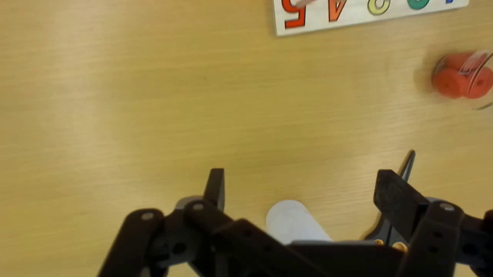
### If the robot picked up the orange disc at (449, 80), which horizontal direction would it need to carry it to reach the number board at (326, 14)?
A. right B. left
B

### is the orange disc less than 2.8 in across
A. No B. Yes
B

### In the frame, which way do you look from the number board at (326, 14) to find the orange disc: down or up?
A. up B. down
B

